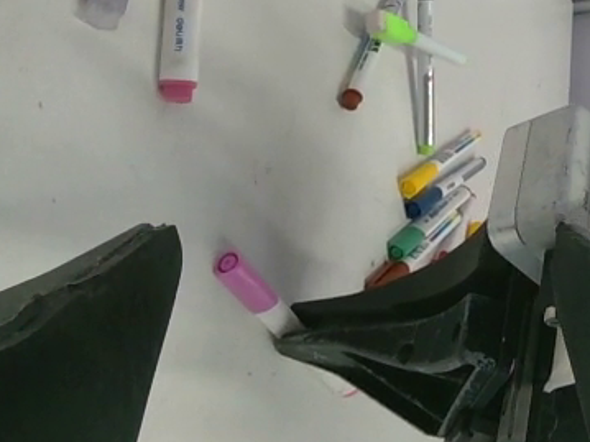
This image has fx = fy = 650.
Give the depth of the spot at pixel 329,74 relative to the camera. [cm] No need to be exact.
Close to 32 centimetres.
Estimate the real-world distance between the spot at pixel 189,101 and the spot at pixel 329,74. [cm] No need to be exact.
Around 11 centimetres.
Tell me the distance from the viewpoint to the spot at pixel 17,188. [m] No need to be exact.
0.19 metres from the camera.
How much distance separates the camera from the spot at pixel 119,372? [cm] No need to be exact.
The spot at pixel 119,372 sits about 12 centimetres away.
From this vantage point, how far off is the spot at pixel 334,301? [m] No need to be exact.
Maybe 0.28 metres.
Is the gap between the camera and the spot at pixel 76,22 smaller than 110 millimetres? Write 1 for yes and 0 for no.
0
